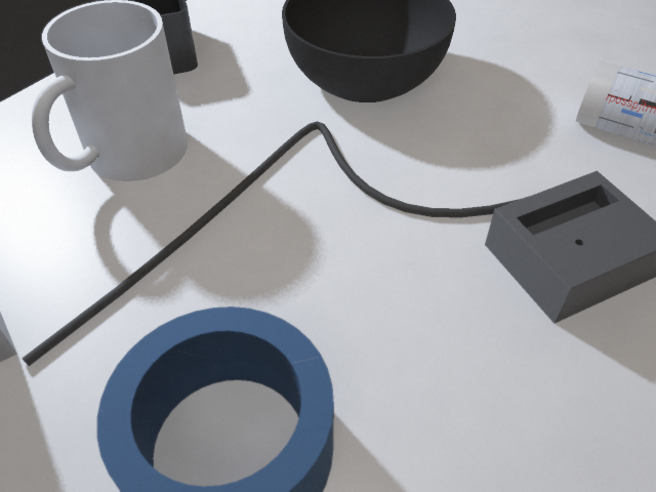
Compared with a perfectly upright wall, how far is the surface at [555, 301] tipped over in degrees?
0°.
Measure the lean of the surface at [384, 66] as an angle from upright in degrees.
3°.
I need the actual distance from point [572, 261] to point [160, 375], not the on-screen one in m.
0.23 m.
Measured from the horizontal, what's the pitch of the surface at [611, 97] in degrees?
57°.
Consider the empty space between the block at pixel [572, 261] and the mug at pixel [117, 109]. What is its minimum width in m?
0.23 m.
